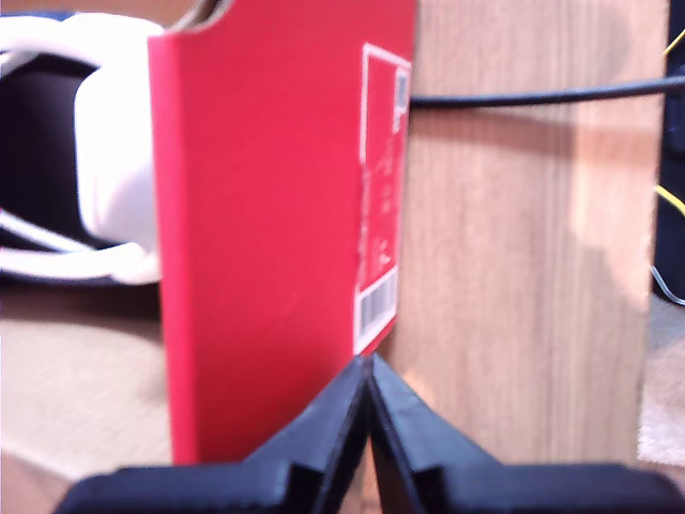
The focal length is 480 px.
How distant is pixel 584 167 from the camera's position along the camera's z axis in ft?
0.502

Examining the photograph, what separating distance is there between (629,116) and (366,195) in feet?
0.273

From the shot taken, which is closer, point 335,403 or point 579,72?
point 335,403

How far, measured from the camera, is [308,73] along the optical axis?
3.87 inches

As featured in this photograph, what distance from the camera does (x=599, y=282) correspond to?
0.158 m

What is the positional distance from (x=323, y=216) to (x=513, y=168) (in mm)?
80

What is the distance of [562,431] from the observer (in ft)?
0.565

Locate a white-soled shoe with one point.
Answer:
(97, 161)

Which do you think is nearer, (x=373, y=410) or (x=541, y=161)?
(x=373, y=410)

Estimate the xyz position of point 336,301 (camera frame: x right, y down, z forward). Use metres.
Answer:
(-0.005, 0.009, 0.126)

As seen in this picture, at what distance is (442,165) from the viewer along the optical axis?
171 mm

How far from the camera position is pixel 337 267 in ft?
0.407

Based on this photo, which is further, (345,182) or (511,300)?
(511,300)

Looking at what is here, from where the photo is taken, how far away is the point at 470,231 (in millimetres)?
172

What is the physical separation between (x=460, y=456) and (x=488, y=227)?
0.104 m

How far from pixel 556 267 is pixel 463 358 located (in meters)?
0.048

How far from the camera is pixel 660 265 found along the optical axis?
89.8cm

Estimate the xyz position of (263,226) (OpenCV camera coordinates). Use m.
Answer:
(-0.017, -0.008, 0.091)
